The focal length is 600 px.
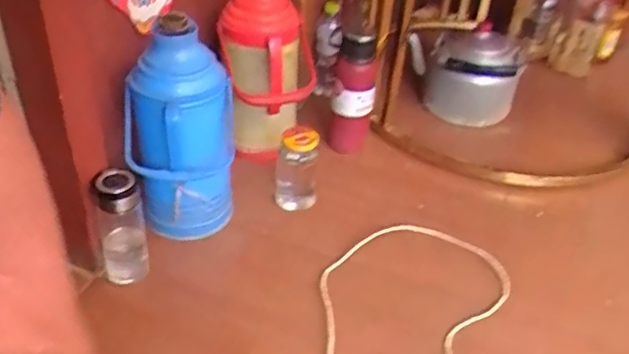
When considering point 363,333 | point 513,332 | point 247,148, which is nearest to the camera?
point 363,333

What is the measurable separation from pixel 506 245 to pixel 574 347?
0.242 m

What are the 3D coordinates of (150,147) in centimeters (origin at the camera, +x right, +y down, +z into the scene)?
(-24.9, -4.5, 90.4)

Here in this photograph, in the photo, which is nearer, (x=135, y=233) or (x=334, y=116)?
(x=135, y=233)

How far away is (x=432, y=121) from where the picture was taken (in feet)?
4.717

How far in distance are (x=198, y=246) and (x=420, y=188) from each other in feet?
1.560

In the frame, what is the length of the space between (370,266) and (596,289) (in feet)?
1.440

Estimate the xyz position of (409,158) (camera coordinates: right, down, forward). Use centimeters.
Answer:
(19.5, -3.8, 122.6)

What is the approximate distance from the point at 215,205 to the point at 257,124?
0.688 ft

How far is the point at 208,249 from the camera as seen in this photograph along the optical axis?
101.8 centimetres

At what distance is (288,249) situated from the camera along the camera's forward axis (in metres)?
1.014

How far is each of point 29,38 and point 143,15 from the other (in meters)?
0.285

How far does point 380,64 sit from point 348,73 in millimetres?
67

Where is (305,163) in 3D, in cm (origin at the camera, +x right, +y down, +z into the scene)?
(-1.5, -2.3, 102.9)

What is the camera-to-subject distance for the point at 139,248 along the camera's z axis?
37.83 inches

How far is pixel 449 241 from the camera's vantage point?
1.084m

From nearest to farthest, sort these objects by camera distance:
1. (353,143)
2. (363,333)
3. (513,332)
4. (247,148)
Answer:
(363,333), (513,332), (247,148), (353,143)

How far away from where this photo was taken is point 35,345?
242 millimetres

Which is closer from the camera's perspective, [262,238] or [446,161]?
[262,238]

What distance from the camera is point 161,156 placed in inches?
35.41

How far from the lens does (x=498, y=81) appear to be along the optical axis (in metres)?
1.280

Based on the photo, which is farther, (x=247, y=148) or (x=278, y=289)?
(x=247, y=148)

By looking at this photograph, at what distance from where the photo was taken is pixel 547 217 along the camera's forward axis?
3.729ft
